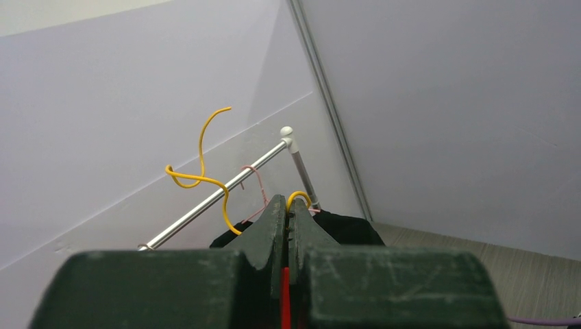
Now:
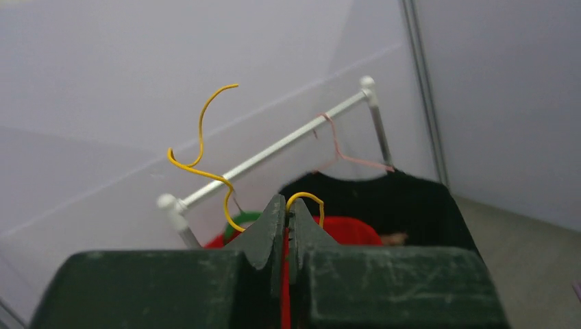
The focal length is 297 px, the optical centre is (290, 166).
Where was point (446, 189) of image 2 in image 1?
[369, 224]
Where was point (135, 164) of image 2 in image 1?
[34, 242]
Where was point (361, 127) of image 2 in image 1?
[286, 173]
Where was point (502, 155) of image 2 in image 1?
[409, 185]
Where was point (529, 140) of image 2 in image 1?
[427, 170]
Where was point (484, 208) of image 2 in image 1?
[403, 234]
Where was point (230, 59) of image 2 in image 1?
[147, 117]
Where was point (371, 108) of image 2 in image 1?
[293, 154]
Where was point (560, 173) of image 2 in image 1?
[454, 196]
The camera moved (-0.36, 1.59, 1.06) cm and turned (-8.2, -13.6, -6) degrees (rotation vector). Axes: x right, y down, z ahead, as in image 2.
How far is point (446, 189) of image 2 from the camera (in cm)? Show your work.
Same point in image 1: (369, 224)
Lens distortion: small
With the camera's turn undone = (369, 224) rotated by (8.2, 13.6, 6) degrees = (444, 196)
Shift in y = 196 − 189 = 7 px, too small to triangulate
Depth ≈ 55.0 cm
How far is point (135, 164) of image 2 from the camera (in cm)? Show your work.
Same point in image 1: (34, 242)
Lens distortion: small
With the camera's turn undone = (34, 242) rotated by (8.2, 13.6, 6) degrees = (138, 171)
Shift in y = 171 − 164 = 7 px, too small to triangulate
Depth ≈ 63.3 cm
